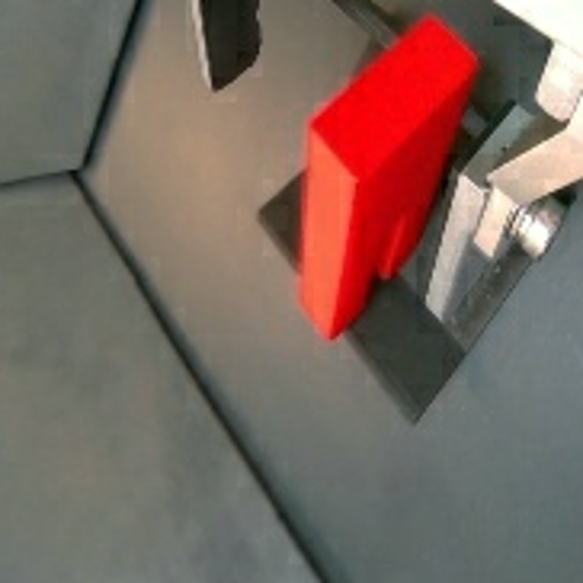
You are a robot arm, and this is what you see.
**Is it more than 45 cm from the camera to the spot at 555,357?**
No

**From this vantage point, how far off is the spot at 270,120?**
Approximately 31.3 cm

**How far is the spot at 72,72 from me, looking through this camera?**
Approximately 37.5 cm

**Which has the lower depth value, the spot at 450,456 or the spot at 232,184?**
The spot at 450,456

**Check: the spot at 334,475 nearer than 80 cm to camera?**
Yes

